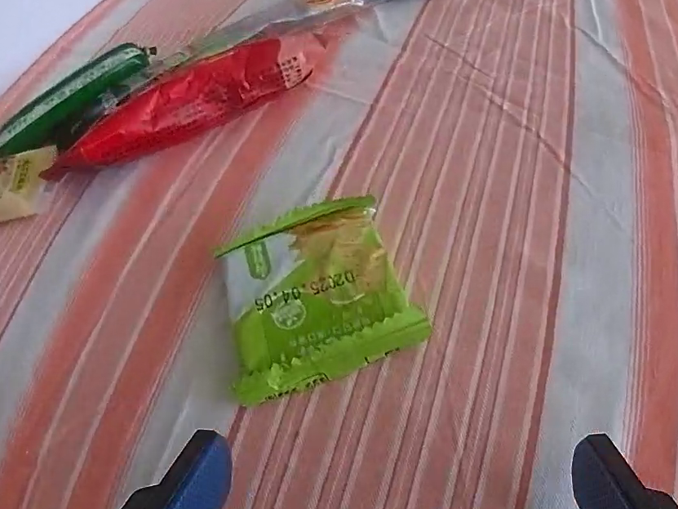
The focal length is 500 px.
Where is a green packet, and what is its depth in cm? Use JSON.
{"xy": [314, 294], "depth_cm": 14.2}
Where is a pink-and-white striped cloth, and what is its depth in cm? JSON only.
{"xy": [672, 216], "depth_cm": 16.7}
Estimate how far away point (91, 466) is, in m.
0.127
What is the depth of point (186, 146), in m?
0.189
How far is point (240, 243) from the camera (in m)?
0.153
